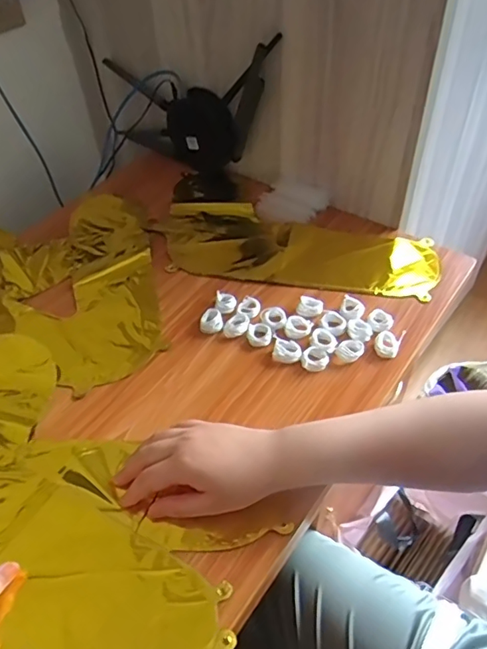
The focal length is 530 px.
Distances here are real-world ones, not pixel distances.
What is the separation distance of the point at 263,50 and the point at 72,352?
1.420 ft

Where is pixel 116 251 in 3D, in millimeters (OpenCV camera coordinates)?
(-174, -97, 746)

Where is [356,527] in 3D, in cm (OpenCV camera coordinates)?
(19.3, 34.6, 85.4)

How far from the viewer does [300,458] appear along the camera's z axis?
435 mm

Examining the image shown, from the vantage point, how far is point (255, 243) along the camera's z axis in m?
0.73

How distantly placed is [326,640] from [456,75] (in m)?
0.96

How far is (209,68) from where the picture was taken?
77.8 cm

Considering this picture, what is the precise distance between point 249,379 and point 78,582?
0.26 meters

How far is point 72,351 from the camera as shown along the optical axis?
60.4 centimetres

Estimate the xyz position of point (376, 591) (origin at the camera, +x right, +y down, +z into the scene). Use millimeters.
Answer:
(163, 327, 603)

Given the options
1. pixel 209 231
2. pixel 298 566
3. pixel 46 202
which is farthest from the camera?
pixel 46 202

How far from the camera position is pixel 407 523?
0.91m

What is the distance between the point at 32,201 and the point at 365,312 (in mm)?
774

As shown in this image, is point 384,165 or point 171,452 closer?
point 171,452

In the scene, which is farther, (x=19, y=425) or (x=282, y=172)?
(x=282, y=172)

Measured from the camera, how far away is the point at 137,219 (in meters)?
0.80

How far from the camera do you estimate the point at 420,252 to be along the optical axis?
708mm

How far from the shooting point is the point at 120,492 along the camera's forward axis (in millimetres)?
477

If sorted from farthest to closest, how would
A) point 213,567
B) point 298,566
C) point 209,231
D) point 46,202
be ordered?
point 46,202 > point 209,231 > point 298,566 > point 213,567

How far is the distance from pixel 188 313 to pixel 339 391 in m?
0.20

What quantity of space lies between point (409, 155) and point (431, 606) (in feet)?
1.79

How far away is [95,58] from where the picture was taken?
889 millimetres

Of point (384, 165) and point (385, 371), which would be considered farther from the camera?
point (384, 165)
